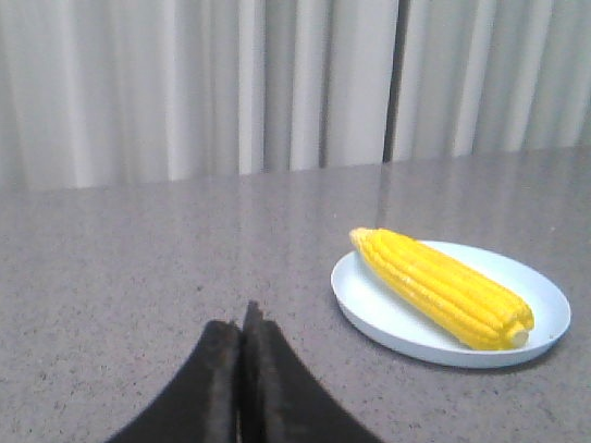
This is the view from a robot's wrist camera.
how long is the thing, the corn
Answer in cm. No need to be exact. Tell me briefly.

My estimate is 17 centimetres.

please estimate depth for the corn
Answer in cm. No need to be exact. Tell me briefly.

The depth is 39 centimetres.

